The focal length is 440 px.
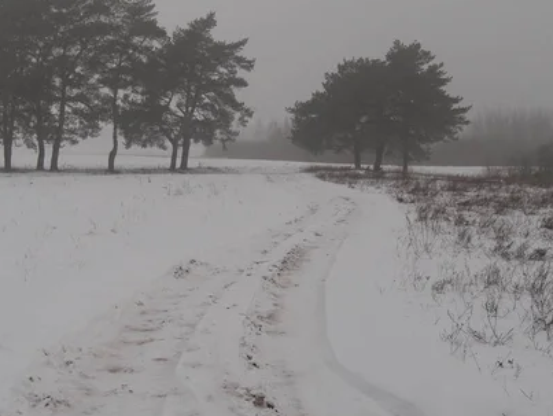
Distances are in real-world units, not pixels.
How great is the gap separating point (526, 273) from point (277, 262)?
3958 mm

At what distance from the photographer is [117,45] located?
28098 millimetres

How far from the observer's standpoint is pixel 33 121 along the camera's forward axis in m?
26.8

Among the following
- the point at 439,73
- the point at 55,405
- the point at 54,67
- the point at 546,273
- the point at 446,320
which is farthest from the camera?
the point at 439,73

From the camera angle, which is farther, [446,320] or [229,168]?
[229,168]

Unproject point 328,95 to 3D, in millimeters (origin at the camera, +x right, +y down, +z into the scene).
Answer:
(4939, -10869, 41813)

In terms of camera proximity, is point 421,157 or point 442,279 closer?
point 442,279

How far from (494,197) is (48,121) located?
82.4 feet

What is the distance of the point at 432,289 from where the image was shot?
6.90m

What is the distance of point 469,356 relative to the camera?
4.76 m

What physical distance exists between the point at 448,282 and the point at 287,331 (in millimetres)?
3156

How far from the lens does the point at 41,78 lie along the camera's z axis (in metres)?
25.1

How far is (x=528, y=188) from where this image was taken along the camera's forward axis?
21504 millimetres

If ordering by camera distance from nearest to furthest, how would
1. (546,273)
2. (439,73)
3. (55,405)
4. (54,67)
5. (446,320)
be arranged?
(55,405) → (446,320) → (546,273) → (54,67) → (439,73)

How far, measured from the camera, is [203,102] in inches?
1278

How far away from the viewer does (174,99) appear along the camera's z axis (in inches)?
1277

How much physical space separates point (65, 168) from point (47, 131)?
5741 mm

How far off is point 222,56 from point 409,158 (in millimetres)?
20282

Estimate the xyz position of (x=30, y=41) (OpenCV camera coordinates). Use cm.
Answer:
(-1528, -1034, 2575)

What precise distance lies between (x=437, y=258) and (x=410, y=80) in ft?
102

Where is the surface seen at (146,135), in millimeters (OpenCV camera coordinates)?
(-9312, -5212, 30370)

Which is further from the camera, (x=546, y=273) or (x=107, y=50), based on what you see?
(x=107, y=50)

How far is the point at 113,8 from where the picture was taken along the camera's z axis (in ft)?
91.2
